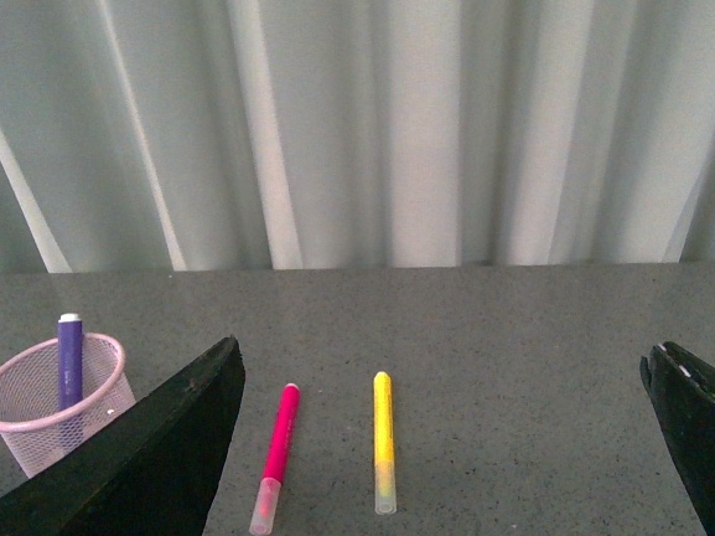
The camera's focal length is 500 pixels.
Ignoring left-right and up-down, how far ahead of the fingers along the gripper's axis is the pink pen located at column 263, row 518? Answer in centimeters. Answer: Roughly 12.3 centimeters
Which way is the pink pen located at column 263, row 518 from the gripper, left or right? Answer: Left
